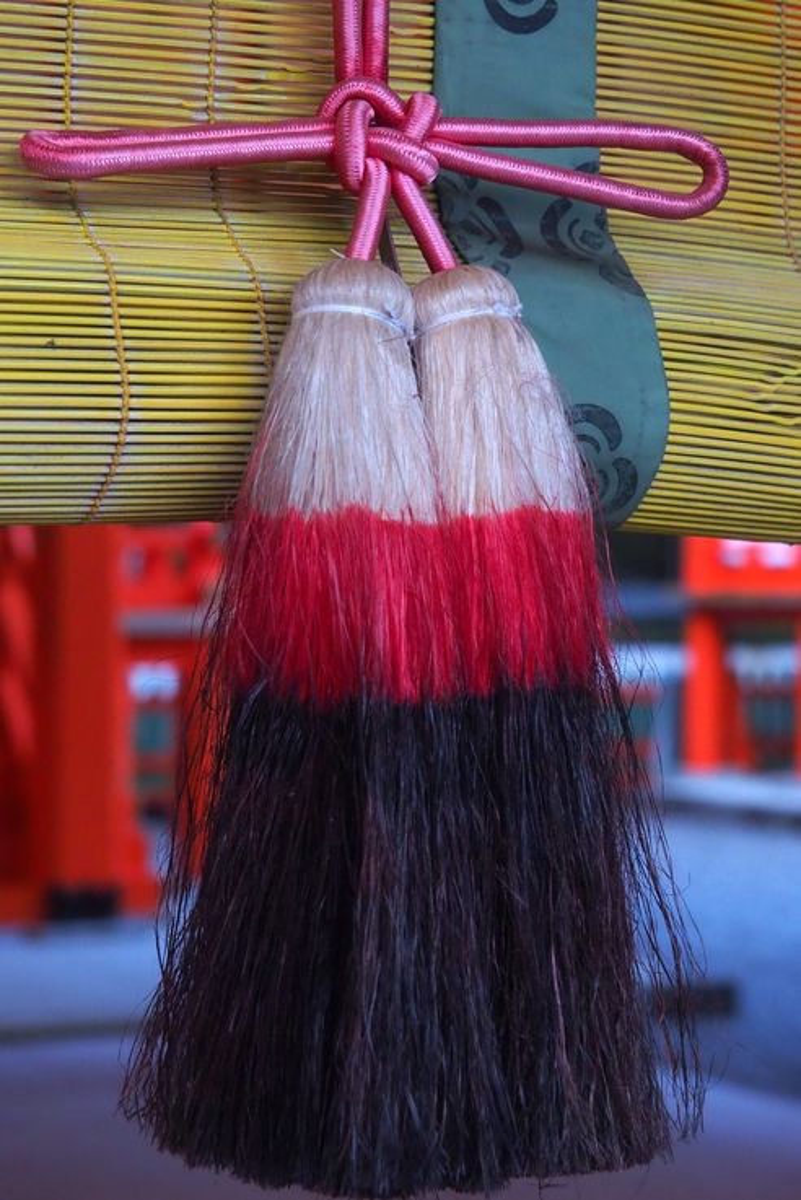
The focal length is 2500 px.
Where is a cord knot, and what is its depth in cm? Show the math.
Location: (380, 132)
Endpoints: (319, 106), (438, 163)
Size in pixels = √((438 − 319)² + (163 − 106)²) = 132 px
Actual size ≈ 4.4 cm
Distance = focal length × actual size / size in pixels = 2500 × 4.4 / 132 = 83.3 cm
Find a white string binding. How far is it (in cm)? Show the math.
Location: (357, 313)
Endpoints: (298, 308), (411, 331)
Size in pixels = √((411 − 298)² + (331 − 308)²) = 115 px
Actual size ≈ 3.7 cm
Distance = focal length × actual size / size in pixels = 2500 × 3.7 / 115 = 80.4 cm
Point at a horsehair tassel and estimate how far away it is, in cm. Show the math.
Location: (552, 756)
Endpoints: (474, 267), (617, 1166)
Size in pixels = √((617 − 474)² + (1166 − 267)²) = 910 px
Actual size ≈ 29.1 cm
Distance = focal length × actual size / size in pixels = 2500 × 29.1 / 910 = 79.9 cm
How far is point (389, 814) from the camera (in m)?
0.766
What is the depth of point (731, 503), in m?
0.910
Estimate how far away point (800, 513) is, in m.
0.931
